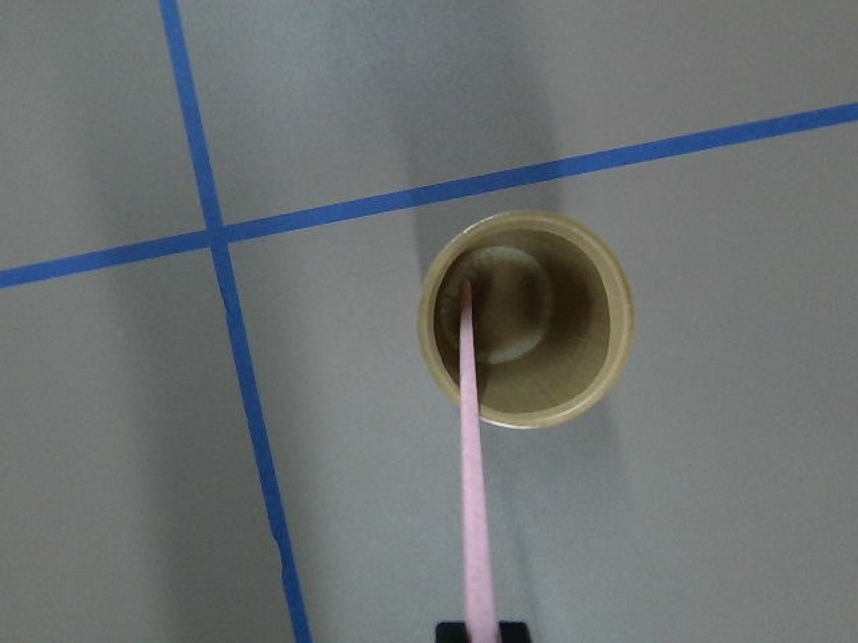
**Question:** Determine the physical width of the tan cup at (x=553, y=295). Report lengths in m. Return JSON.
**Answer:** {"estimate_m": 0.08}

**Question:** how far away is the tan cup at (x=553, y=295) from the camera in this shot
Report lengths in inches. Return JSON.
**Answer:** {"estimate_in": 14}

